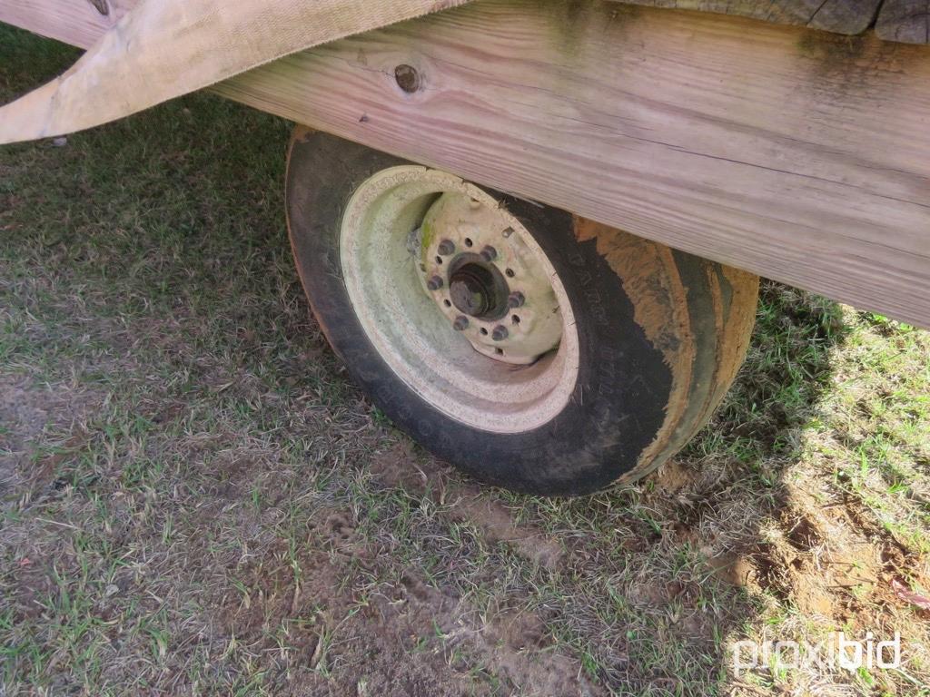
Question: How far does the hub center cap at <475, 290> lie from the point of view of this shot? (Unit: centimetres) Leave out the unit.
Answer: 123.9

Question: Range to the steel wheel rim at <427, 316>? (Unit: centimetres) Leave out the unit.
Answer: 138.3

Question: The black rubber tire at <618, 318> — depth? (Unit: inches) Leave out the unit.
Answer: 42.0

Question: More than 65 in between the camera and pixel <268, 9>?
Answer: No.

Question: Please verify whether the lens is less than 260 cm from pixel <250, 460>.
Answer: Yes.

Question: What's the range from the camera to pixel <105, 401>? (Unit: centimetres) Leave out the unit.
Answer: 143.0

